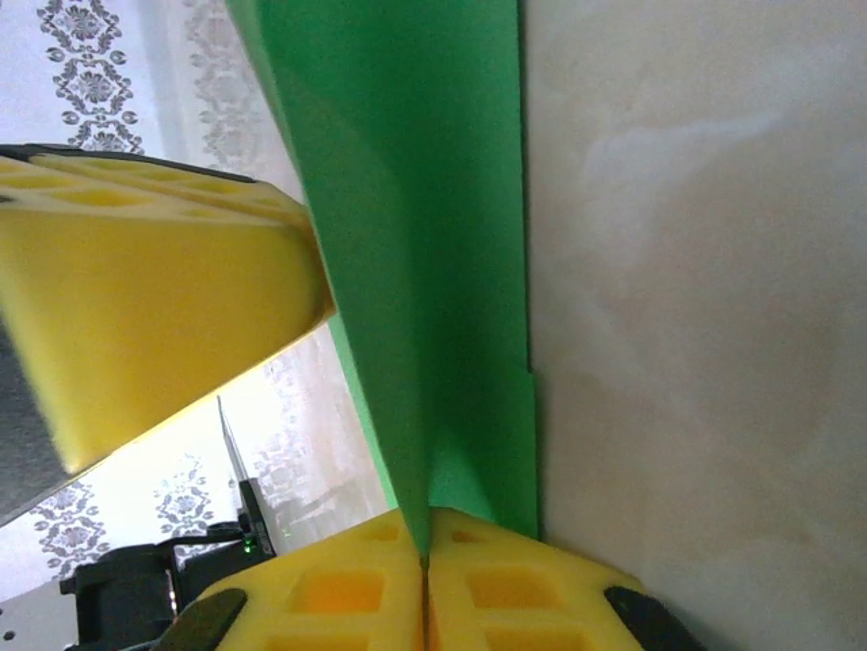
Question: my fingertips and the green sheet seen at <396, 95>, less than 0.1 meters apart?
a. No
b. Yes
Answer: b. Yes

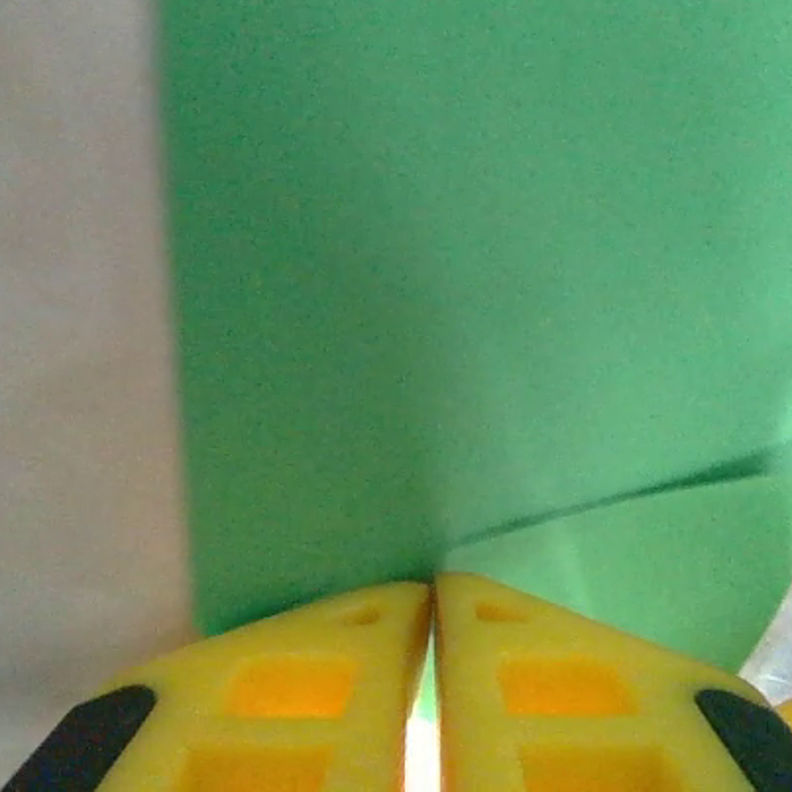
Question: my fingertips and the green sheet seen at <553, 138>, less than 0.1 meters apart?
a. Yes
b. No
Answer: a. Yes

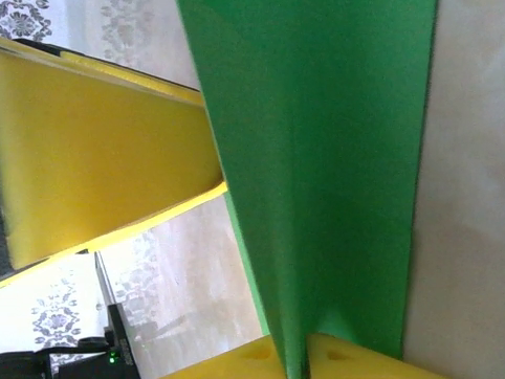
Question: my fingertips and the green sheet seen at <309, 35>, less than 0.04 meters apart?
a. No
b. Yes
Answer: a. No

